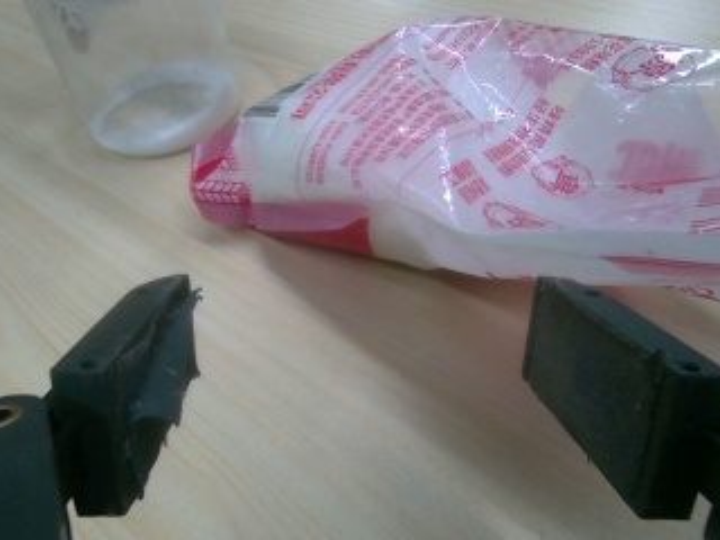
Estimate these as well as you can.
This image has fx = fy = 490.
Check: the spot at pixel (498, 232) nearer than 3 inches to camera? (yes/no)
no
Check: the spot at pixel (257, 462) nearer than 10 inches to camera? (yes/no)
yes
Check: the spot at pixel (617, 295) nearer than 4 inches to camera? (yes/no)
no
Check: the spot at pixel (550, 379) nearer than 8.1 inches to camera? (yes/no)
yes
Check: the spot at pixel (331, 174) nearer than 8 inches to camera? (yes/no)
yes
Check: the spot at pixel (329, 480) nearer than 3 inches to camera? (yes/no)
no
